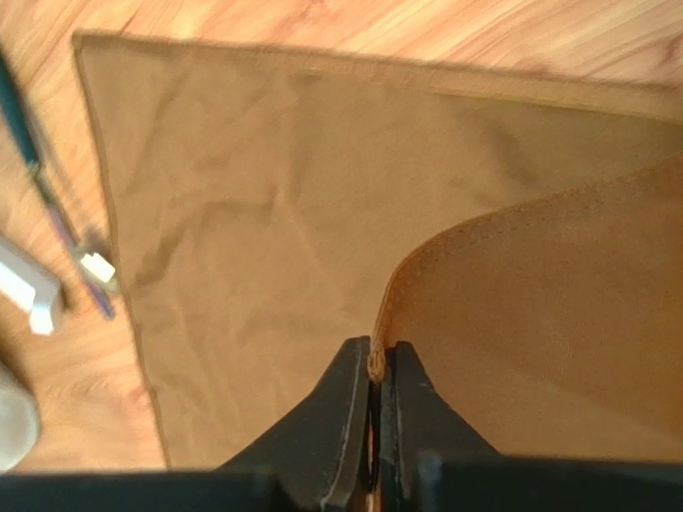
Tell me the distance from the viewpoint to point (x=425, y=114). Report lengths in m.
0.244 m
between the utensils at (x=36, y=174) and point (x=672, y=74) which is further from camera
The utensils at (x=36, y=174)
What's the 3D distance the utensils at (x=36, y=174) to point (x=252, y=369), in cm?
21.3 cm
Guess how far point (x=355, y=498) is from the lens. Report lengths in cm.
7.7 cm
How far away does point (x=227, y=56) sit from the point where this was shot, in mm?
301 mm
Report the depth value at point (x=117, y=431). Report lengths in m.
0.561 m
